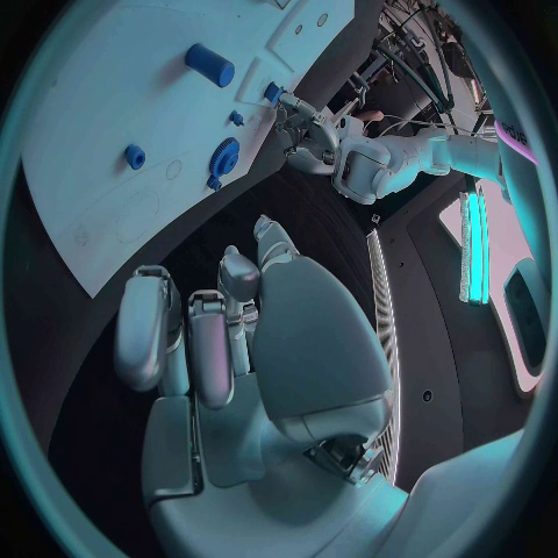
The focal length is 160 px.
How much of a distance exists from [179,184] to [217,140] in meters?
0.07

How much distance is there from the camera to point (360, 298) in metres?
1.87

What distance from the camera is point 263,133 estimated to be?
11.11 inches

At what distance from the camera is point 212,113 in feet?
0.44

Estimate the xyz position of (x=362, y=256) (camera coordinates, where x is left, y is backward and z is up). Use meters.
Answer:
(-1.471, -2.391, 0.302)

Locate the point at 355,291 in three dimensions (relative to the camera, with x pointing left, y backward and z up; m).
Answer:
(-0.972, -1.749, -0.122)

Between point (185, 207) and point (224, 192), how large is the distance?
147mm

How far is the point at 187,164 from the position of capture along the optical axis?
16.5 cm

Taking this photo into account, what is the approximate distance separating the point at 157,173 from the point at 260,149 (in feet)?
0.96

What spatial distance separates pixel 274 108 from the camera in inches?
9.40

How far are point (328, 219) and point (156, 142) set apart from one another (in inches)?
78.21

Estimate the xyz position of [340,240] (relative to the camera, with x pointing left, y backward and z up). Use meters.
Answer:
(-0.850, -1.916, 0.404)

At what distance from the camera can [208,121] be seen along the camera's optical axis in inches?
5.51

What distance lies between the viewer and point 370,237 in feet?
9.88

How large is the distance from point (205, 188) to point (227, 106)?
0.428 feet

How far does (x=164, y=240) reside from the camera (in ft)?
0.76

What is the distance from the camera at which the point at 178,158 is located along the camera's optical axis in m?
0.14
